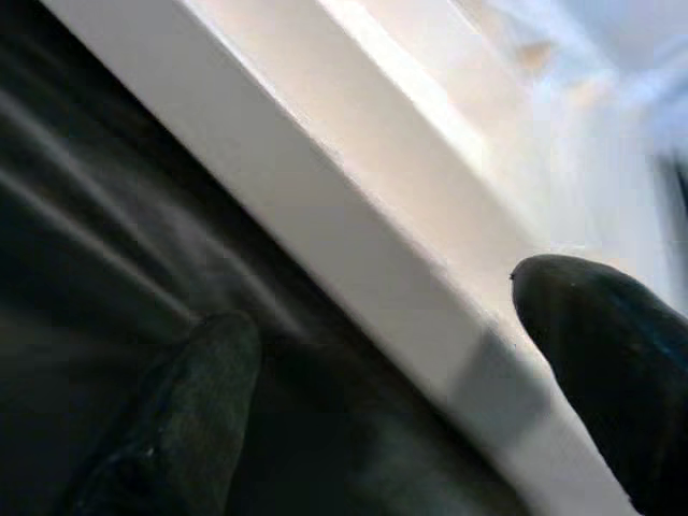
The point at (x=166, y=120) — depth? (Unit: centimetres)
Approximately 13.1 centimetres.
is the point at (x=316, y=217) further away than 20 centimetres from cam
No.
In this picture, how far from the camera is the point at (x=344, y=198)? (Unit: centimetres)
11.7 centimetres, roughly.
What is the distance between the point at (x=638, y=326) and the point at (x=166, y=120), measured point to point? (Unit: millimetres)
approx 129 millimetres
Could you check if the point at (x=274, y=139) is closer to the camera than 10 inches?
Yes.
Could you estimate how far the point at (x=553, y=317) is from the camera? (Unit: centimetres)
I'd say 8.3 centimetres.
